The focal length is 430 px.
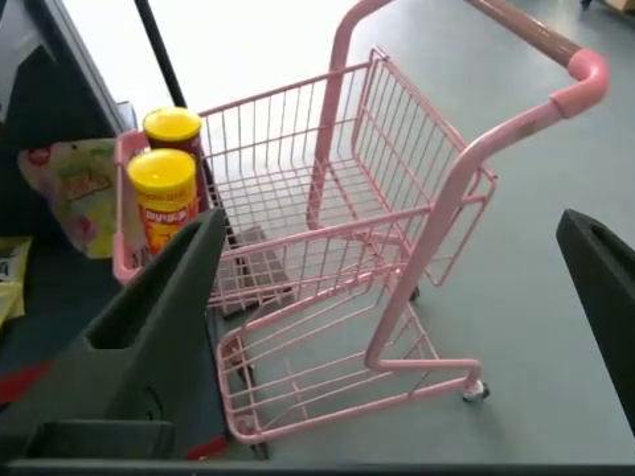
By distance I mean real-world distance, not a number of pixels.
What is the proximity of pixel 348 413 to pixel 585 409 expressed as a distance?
2.004ft

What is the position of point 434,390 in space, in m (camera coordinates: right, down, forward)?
(0.266, 0.350, 0.976)

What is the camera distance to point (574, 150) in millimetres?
1699

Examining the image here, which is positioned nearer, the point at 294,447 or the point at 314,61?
the point at 294,447

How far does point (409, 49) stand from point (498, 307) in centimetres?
168.3

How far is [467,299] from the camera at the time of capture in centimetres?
128.1

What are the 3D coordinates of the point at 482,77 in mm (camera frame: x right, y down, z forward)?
(830, -812, 2146)

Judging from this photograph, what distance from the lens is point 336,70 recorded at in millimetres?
750

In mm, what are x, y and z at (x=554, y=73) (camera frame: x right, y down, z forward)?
(1204, -838, 2125)

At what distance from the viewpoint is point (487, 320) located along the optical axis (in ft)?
4.033

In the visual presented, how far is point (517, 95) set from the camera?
6.607 feet

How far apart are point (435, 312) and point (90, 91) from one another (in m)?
0.998

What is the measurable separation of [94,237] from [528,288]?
3.776ft

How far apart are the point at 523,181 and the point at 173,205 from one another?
4.768 ft

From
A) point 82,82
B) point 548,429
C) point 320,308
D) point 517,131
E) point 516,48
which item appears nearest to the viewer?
point 517,131

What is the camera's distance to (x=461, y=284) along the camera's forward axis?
1.317 metres

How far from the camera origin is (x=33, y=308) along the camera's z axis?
75.2cm

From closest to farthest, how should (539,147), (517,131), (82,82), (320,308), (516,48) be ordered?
(517,131) → (82,82) → (320,308) → (539,147) → (516,48)

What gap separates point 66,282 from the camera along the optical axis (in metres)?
0.782

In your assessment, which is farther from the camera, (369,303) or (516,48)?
(516,48)

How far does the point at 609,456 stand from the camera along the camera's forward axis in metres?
0.962

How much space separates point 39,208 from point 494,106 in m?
1.828

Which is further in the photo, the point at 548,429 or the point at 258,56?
the point at 258,56
